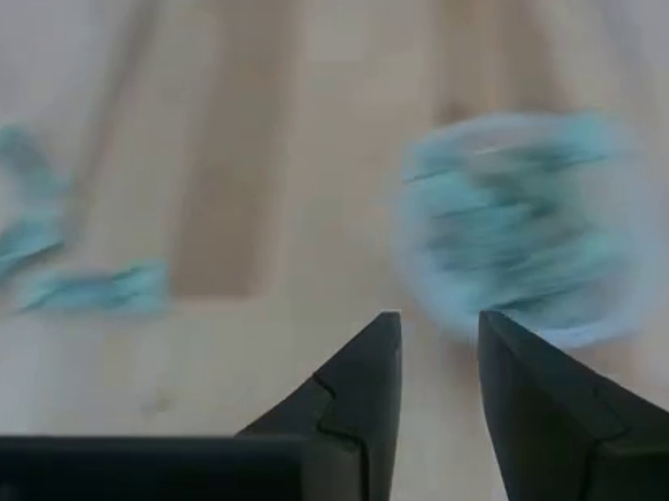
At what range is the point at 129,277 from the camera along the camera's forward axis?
243 mm

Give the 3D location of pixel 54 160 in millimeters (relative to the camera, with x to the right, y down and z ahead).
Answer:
(-147, -48, 292)

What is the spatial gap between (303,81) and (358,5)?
0.078 meters

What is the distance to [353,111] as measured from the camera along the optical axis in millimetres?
299

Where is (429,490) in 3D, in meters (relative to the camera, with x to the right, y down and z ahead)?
(0.038, 0.094, 0.203)

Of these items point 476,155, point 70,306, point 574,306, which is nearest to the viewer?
point 574,306

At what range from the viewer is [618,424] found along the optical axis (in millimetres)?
59

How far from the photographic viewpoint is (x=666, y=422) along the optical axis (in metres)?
0.059

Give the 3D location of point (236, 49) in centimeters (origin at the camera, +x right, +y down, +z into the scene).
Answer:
(-6.0, -12.4, 32.8)

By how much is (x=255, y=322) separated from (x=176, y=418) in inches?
1.96

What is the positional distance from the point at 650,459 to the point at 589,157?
0.182 m

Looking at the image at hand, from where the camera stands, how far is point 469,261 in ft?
0.623

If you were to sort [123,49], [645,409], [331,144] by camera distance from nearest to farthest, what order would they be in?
[645,409], [331,144], [123,49]

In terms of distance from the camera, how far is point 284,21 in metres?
0.339

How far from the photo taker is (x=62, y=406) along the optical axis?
0.750 feet

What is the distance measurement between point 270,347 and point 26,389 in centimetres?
10.1

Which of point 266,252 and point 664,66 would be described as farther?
point 664,66

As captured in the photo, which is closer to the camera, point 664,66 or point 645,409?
point 645,409

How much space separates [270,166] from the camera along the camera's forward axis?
11.16 inches

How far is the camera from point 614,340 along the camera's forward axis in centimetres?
22.6

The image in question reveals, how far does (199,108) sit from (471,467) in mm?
235

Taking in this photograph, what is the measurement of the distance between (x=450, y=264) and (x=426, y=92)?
0.149m

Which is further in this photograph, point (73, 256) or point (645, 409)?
point (73, 256)
